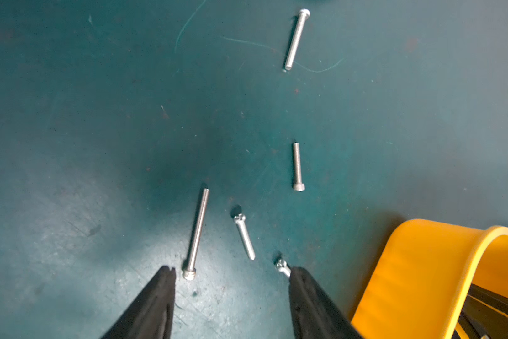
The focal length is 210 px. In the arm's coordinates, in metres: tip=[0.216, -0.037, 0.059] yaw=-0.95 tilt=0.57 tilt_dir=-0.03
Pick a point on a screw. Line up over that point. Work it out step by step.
Screw: at (304, 13)
Where the gripper would land: (207, 239)
Gap right in the picture ~ 0.074 m
Gap up in the picture ~ 0.152 m
Picture right, in the arm's axes = (cos(yaw), sin(yaw)) = (cos(-0.95), sin(-0.95)) = (0.582, -0.813)
Picture up, in the arm's axes = (-sin(yaw), cos(yaw)) = (0.813, 0.582)
Move = gap right * picture right + gap up * picture up = 0.074 * (0.582, -0.813) + 0.152 * (0.813, 0.582) = (0.167, 0.028) m
Target = tip + move = (0.216, -0.037) + (0.167, 0.028) = (0.383, -0.009) m
Length of the move = sqrt(0.167**2 + 0.028**2) = 0.169 m
Lined up to begin with (within 0.02 m)? 0.169 >= 0.02, so no
